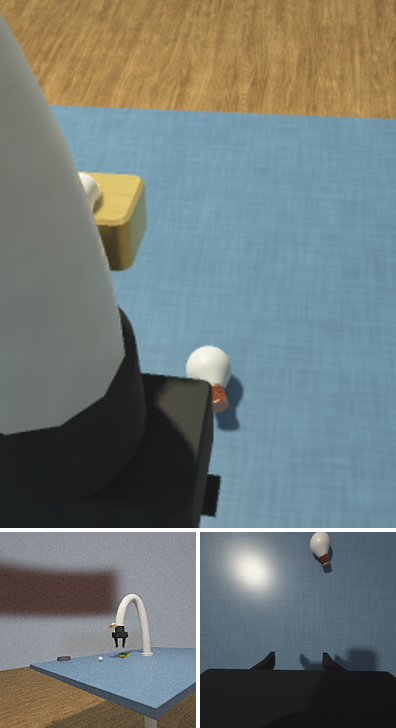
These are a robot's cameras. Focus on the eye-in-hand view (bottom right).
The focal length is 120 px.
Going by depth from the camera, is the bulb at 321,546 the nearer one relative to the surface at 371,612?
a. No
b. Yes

b

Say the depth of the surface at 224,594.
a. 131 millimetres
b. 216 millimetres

b

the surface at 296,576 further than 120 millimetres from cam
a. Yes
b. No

a

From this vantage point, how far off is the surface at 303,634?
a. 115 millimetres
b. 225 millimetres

b

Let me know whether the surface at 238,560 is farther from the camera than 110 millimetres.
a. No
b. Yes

b

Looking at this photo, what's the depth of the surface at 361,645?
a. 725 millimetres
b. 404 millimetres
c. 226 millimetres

c

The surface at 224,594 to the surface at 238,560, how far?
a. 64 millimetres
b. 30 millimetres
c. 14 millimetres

a

